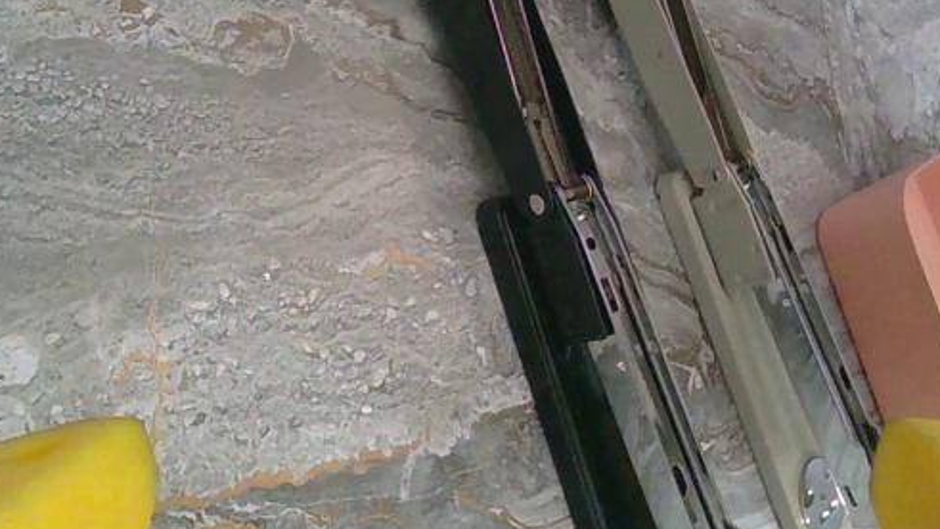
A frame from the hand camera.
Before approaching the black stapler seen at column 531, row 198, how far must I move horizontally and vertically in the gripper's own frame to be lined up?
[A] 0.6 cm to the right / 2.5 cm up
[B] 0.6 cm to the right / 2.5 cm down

[B]

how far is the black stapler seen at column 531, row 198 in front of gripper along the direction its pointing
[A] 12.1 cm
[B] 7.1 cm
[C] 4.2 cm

[A]

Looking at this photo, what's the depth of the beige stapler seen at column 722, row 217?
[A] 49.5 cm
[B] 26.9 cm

[B]

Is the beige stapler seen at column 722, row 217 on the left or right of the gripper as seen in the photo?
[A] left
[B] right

[B]

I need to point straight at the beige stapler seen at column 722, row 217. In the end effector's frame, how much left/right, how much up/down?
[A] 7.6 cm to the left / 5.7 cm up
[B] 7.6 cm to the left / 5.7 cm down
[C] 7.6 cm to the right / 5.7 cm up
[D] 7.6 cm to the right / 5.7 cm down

[D]

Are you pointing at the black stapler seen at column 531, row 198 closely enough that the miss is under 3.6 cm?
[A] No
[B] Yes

[B]

